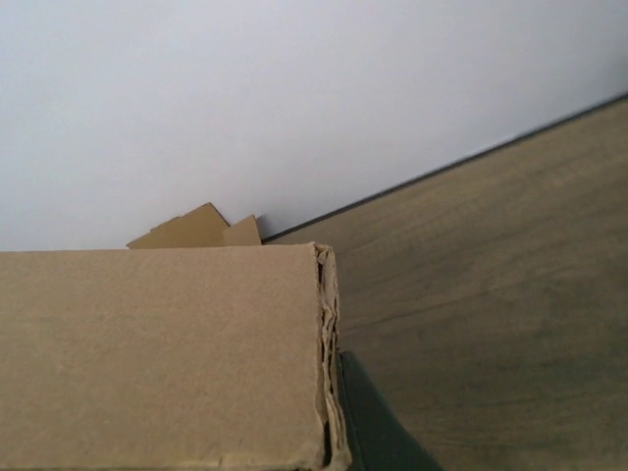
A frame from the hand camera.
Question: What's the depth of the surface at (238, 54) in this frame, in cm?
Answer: 39.1 centimeters.

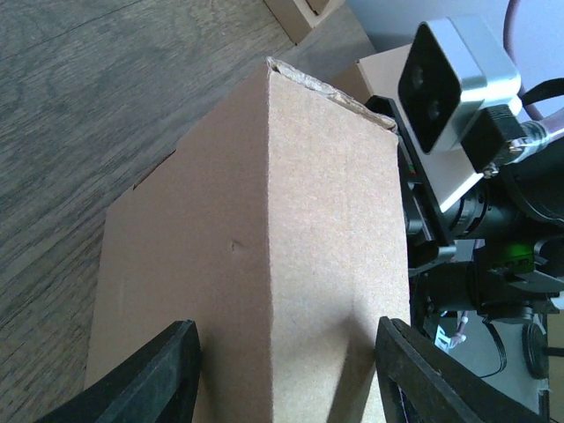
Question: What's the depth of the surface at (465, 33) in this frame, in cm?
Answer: 12.8 centimeters.

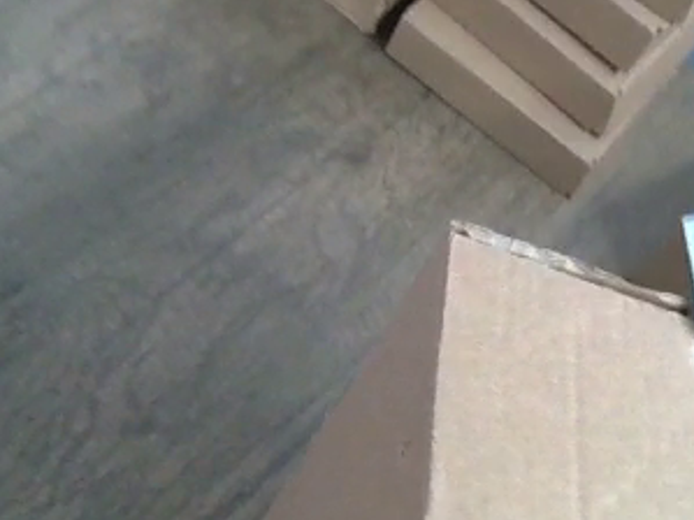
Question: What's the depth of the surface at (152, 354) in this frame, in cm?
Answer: 38.7 centimeters.

